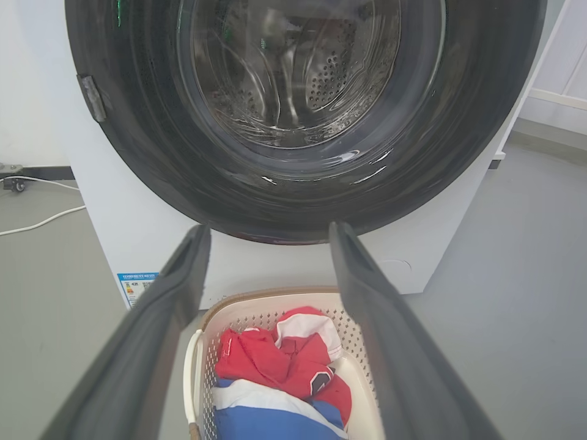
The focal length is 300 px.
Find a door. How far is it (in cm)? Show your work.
Position in the image: (151, 153)
Edge pixels: (98, 122), (503, 122)
Apparent size = 503 - 98 = 405 px
Actual size ~ 48.0 cm
Depth = focal length * actual size / apparent size = 300 * 48.0 / 405 = 35.6 cm
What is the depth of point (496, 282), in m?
0.733
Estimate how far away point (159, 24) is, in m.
0.306
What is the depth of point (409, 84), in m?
0.398
